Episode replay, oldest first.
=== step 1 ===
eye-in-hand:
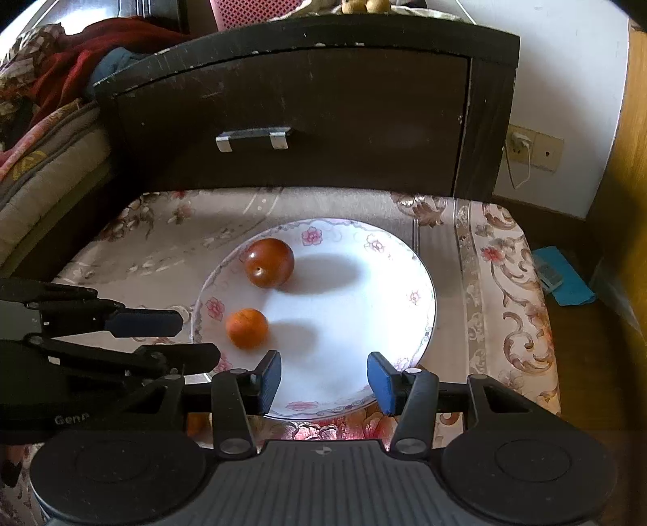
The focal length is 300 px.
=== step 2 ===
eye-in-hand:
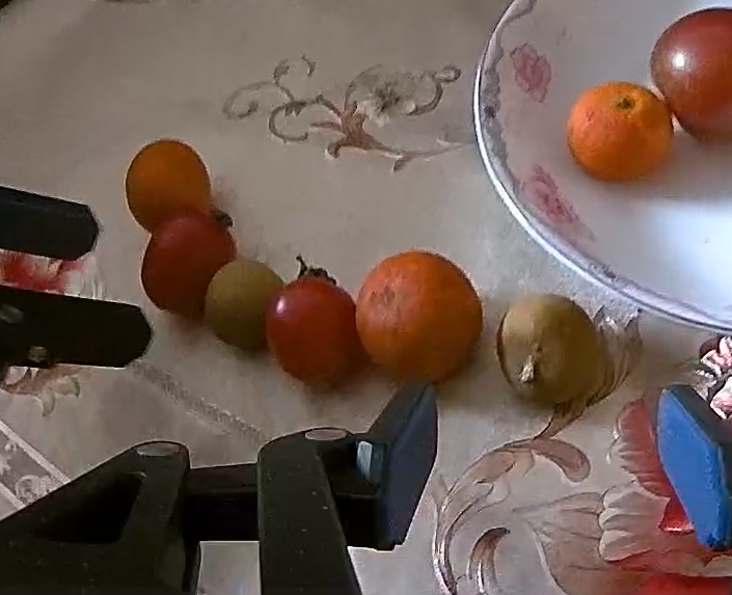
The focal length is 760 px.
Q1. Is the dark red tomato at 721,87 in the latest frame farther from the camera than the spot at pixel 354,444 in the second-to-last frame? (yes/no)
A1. yes

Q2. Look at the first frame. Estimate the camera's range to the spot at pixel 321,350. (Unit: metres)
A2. around 0.219 m

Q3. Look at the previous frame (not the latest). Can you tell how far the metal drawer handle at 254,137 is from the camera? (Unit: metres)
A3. around 0.299 m

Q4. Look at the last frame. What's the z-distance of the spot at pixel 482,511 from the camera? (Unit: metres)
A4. around 0.194 m

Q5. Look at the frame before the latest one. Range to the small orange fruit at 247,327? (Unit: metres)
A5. around 0.211 m

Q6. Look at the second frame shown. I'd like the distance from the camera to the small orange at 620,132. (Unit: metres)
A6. around 0.208 m

